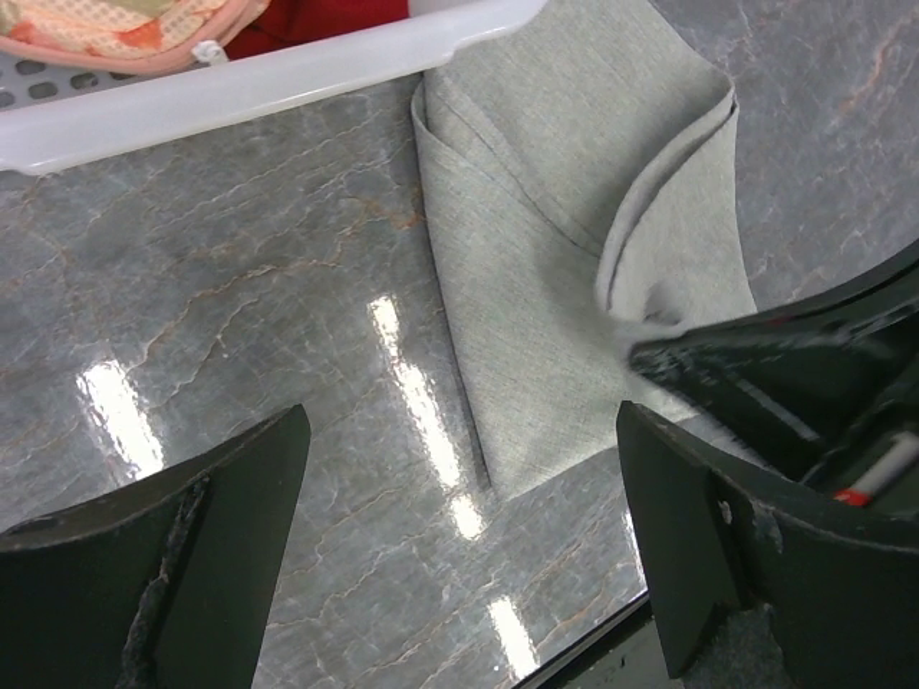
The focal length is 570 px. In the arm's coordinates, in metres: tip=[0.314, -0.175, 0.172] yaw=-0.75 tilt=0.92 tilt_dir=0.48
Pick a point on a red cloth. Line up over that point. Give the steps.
Red cloth: pixel (292, 22)
Going straight down, the gripper lands at: (341, 372)
Offset right in the picture ≈ -0.028 m
Offset up in the picture ≈ 0.157 m
Picture right, in the arm's axes = (cos(yaw), sin(yaw)) = (cos(-0.75), sin(-0.75)) = (0.732, -0.682)
Picture up, in the arm's axes = (-sin(yaw), cos(yaw)) = (0.682, 0.732)
Move = offset right × picture right + offset up × picture up = -0.028 × (0.732, -0.682) + 0.157 × (0.682, 0.732) = (0.087, 0.134) m
Goal = tip + move = (0.314, -0.175) + (0.087, 0.134) = (0.401, -0.041) m
Length of the move = √(0.087² + 0.134²) = 0.160 m
Lined up to begin with (within 0.02 m)? 0.160 ≥ 0.02, so no
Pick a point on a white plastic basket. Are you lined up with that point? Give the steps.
White plastic basket: pixel (65, 118)
Going straight down, the gripper lands at: (341, 372)
Offset right in the picture ≈ -0.098 m
Offset up in the picture ≈ 0.081 m
Picture right, in the arm's axes = (cos(yaw), sin(yaw)) = (cos(-0.75), sin(-0.75)) = (0.732, -0.682)
Picture up, in the arm's axes = (-sin(yaw), cos(yaw)) = (0.682, 0.732)
Move = offset right × picture right + offset up × picture up = -0.098 × (0.732, -0.682) + 0.081 × (0.682, 0.732) = (-0.016, 0.126) m
Goal = tip + move = (0.314, -0.175) + (-0.016, 0.126) = (0.298, -0.049) m
Length of the move = √((-0.016)² + 0.126²) = 0.127 m
Lined up (within 0.02 m)? 0.127 ≥ 0.02, so no
